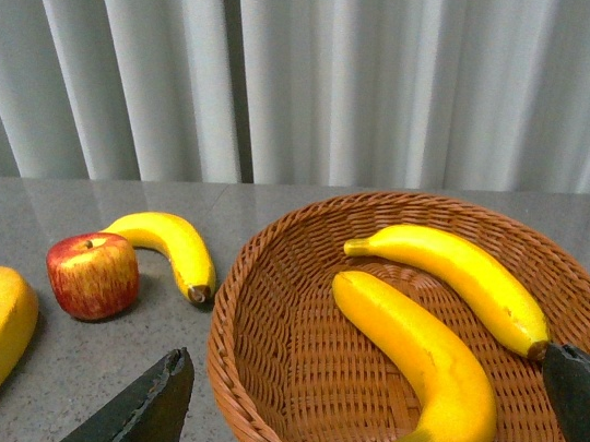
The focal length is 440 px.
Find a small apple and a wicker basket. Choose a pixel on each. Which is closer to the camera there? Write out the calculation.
Small apple: pixel (92, 267), depth ≈ 33.6 cm
Wicker basket: pixel (310, 396), depth ≈ 27.1 cm
Compare the depths: 27.1 < 33.6
Closer to the camera: wicker basket
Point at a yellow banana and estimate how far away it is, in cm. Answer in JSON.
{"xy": [2, 298], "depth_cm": 32.5}
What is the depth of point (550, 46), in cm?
53.9
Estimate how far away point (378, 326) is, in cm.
29.3
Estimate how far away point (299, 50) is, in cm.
57.1
